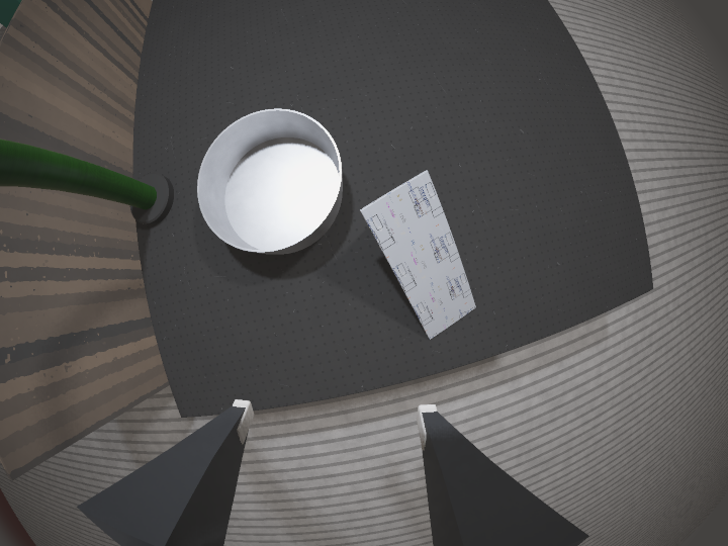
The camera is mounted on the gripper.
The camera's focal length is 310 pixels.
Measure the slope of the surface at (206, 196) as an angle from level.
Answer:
89 deg
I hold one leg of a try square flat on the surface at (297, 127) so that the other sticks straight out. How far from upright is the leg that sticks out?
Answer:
88 deg
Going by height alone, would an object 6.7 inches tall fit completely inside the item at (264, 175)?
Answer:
no
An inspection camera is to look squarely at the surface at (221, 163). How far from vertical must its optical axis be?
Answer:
88 deg
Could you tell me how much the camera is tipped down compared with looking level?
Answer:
88 deg
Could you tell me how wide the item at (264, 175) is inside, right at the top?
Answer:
7.4 inches
